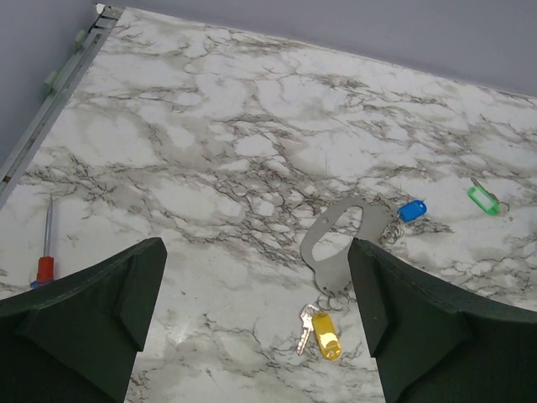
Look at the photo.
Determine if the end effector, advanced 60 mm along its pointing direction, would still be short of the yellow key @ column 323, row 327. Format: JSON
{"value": false}
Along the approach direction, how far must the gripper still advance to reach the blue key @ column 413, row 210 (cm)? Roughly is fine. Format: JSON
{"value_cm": 20}
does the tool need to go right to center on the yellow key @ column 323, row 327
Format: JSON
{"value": true}
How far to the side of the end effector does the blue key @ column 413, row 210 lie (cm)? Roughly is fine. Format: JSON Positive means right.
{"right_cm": 20}
